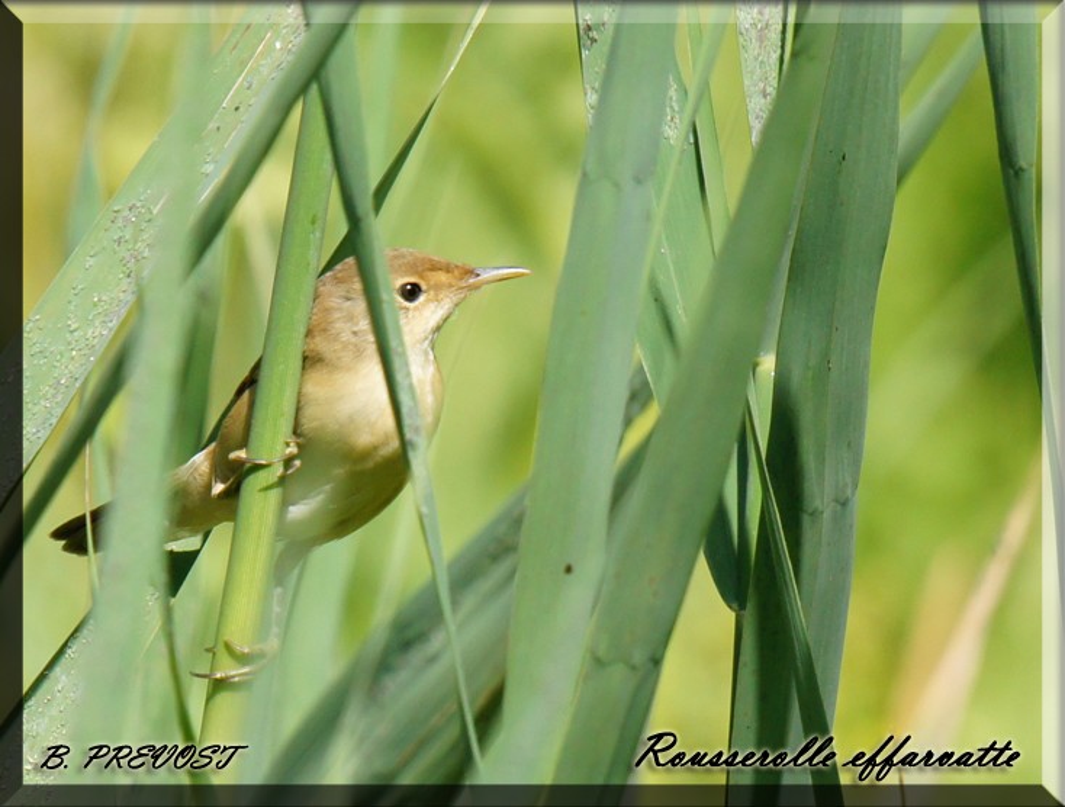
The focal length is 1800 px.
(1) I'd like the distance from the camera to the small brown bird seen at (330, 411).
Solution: 39.5 centimetres
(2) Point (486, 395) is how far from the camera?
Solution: 51.0 centimetres
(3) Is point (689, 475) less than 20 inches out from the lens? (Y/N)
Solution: Y
